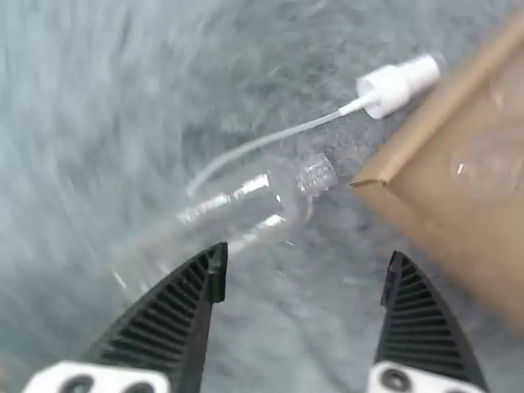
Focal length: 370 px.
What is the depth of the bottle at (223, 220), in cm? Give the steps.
Real size ≈ 13.3 cm
Endpoints: (114, 273), (332, 169)
Apparent size = sqrt((332 - 114)^2 + (273 - 169)^2) = 242 px
Distance = focal length * real size / apparent size = 370 * 13.3 / 242 = 20.3 cm
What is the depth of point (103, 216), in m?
0.20
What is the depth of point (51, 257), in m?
0.20
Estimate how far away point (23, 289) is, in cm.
20.0
